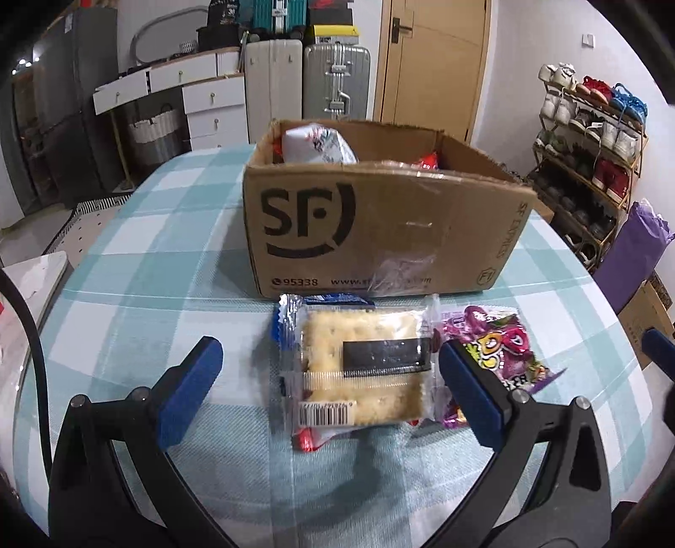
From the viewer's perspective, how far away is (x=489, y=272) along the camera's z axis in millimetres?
217

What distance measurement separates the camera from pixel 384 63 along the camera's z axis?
5.499ft

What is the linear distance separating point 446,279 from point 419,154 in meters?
0.180

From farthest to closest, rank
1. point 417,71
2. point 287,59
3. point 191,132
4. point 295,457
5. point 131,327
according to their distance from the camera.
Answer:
point 417,71, point 191,132, point 287,59, point 131,327, point 295,457

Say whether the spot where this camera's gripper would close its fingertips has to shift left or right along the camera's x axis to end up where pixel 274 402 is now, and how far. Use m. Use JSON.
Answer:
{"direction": "left", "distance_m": 0.039}

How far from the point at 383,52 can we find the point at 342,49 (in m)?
0.762

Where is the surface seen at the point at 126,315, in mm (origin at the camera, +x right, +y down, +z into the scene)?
(-205, 50, 196)

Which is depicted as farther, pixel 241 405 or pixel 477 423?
pixel 241 405

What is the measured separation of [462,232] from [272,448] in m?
0.209

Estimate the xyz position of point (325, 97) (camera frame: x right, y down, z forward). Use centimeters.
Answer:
(-3.3, -104.4, 136.2)

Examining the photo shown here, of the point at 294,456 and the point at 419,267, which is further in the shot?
the point at 419,267

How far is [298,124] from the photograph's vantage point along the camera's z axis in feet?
0.902

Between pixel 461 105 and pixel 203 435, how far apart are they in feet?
9.575

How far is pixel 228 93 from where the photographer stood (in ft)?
4.133

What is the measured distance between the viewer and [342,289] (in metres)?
0.222

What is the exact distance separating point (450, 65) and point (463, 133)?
30.43 inches

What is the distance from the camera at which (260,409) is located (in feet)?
0.504

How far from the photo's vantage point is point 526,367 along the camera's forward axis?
0.105m

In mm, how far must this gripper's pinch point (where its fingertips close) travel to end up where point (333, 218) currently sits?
81

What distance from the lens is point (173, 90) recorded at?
1226 millimetres

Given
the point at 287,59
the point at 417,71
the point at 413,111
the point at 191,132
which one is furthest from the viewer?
the point at 413,111

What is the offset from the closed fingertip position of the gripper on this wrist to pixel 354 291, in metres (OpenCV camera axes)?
(0.020, -0.012, 0.095)

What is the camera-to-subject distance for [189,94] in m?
1.189

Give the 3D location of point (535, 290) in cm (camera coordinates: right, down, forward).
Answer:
(24.5, 2.9, 24.0)

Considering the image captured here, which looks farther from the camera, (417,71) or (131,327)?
(417,71)

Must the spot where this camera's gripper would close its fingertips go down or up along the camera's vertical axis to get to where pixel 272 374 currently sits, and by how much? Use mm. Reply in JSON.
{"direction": "down", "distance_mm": 45}

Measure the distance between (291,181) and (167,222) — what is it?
25.8 cm
